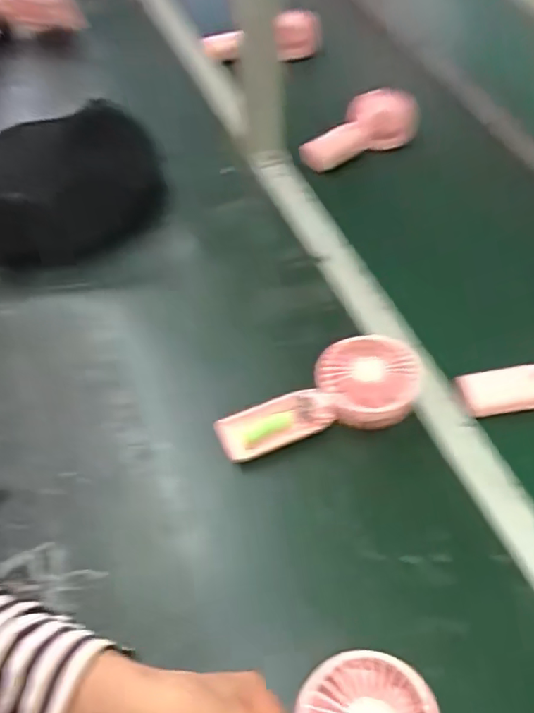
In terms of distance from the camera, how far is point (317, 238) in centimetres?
70.3

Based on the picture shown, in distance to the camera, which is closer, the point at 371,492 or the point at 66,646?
the point at 66,646

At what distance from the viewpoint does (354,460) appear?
488 millimetres

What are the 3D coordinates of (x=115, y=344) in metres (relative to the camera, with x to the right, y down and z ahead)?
(-0.148, -0.004, 0.595)

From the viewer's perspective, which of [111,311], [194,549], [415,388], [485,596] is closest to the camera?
[485,596]

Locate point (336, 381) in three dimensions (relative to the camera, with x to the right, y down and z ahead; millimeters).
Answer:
(67, 27, 510)

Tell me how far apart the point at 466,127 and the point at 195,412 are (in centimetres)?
61.5

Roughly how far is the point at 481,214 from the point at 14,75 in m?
0.752

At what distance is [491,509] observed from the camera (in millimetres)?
452

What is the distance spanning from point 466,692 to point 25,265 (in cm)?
59.1

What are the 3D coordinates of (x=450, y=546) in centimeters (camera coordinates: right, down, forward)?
(15.4, 16.0, 42.8)

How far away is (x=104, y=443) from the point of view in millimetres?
502

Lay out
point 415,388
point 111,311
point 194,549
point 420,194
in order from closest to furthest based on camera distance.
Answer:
1. point 194,549
2. point 415,388
3. point 111,311
4. point 420,194

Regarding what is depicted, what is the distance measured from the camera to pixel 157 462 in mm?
493

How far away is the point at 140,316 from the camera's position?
0.620 metres

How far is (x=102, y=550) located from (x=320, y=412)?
0.696ft

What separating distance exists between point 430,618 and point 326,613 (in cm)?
8.1

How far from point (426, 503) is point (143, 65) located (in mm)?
811

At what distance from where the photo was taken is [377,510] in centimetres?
45.4

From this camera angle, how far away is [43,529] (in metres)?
0.454

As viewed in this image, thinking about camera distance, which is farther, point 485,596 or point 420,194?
point 420,194

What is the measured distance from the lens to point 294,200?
0.747 m
